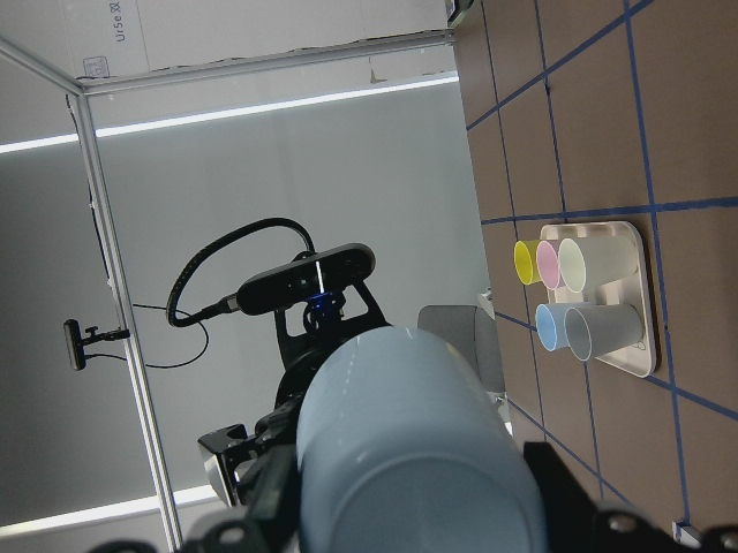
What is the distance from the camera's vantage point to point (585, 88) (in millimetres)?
773

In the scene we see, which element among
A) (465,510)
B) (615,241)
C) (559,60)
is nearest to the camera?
(465,510)

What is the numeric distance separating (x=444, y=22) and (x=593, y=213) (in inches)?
33.11

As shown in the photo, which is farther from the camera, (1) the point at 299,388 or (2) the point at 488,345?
(2) the point at 488,345

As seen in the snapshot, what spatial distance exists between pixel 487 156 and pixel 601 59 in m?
0.529

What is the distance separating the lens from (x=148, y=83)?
137.1 centimetres

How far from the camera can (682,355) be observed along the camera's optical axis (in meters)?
0.666

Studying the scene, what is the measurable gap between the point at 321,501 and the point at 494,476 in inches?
1.48

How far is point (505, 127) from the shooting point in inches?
43.19

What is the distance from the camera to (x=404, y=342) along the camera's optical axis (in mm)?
164

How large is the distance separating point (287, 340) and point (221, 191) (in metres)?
1.644

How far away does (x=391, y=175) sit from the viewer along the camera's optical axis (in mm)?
1911

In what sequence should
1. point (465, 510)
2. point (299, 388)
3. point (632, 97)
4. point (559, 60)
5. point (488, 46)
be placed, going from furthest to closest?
point (488, 46)
point (559, 60)
point (632, 97)
point (299, 388)
point (465, 510)

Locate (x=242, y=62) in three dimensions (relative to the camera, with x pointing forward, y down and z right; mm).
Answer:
(1379, -545, -344)

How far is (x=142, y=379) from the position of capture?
134.3 cm

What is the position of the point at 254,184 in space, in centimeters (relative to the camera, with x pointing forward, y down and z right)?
(187.6, -31.1, -42.7)

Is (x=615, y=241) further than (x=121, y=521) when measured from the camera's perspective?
No

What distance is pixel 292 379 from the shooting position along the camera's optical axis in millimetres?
304

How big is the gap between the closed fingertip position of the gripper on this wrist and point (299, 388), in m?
0.155

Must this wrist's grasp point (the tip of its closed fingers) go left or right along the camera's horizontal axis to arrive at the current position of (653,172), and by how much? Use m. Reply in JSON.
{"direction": "right", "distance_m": 0.331}

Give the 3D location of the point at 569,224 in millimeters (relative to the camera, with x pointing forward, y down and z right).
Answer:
(895, -83, 324)

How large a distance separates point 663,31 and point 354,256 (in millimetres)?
502

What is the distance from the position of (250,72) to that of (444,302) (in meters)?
1.041

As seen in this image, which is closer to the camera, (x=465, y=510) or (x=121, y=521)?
(x=465, y=510)

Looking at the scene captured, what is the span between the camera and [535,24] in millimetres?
888

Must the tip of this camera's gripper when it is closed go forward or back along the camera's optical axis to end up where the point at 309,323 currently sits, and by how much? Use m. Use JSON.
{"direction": "forward", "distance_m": 0.167}

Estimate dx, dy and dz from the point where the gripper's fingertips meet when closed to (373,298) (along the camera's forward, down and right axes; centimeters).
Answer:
(19.8, -4.3, -1.3)
